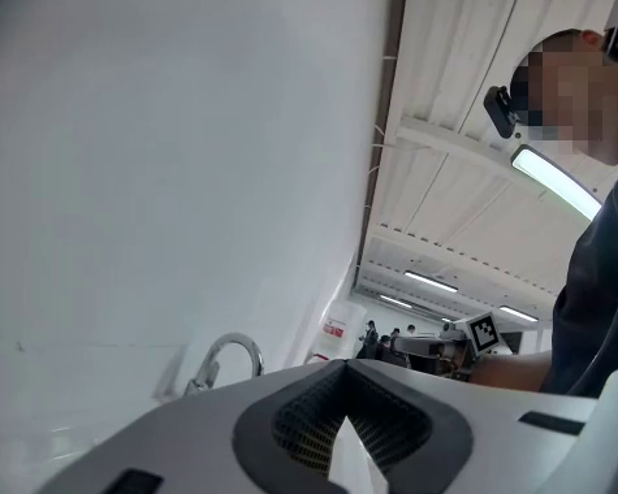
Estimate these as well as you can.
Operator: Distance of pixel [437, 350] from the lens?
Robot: 0.25 m
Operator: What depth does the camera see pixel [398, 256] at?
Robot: 4.09 m
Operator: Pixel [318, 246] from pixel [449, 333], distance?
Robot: 1.02 m
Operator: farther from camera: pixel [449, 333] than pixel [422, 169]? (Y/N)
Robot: N
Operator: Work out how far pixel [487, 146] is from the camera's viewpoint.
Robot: 1.23 m
